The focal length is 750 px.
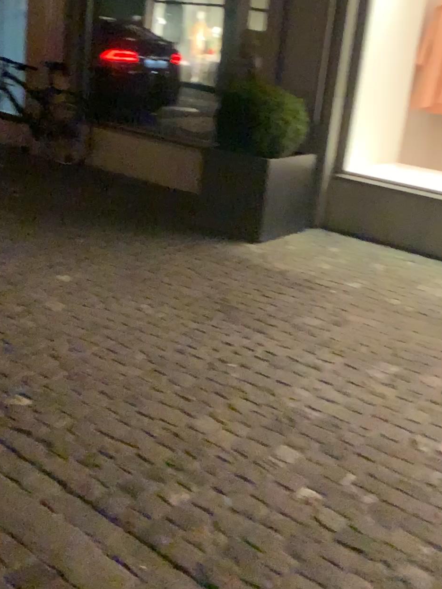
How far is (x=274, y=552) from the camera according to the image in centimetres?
217

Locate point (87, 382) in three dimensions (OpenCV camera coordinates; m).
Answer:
(-0.54, 0.35, 3.03)

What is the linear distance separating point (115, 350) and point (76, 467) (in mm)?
907

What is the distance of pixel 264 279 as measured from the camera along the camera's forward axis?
437 centimetres

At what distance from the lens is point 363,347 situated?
356 cm

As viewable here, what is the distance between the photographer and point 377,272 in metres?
4.71

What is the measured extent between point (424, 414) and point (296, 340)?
0.79 meters

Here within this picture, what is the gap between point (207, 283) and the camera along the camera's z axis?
424cm

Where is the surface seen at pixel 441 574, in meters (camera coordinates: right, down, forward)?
(0.61, 0.77, 2.13)

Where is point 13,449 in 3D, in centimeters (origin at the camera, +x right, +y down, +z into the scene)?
(-70, 52, 255)

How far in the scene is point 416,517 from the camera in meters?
2.36

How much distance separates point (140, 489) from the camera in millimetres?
2406

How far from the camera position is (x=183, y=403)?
2.93 m

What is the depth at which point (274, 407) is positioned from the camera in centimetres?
295
